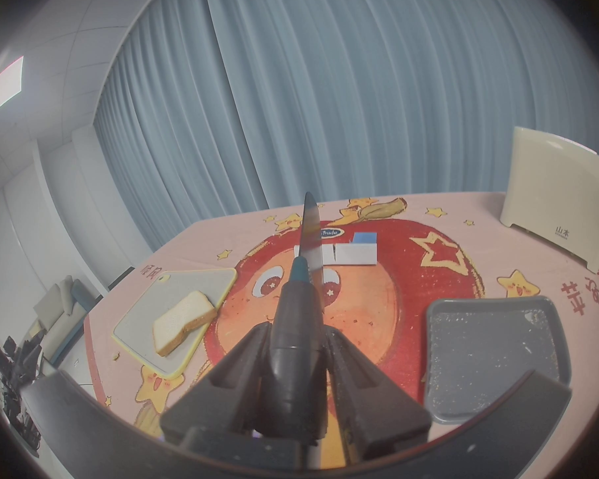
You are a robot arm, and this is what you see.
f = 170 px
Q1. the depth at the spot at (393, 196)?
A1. approx. 36.5 cm

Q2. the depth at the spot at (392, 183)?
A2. approx. 76.4 cm

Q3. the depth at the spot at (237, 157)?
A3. approx. 95.4 cm

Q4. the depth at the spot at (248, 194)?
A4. approx. 110.4 cm

